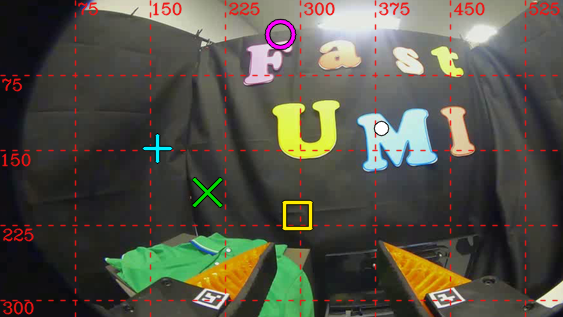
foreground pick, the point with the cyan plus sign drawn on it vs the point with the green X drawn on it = the point with the cyan plus sign drawn on it
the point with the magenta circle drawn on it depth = 43.5 inches
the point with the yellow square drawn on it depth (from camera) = 37.7 inches
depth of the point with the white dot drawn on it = 35.0 inches
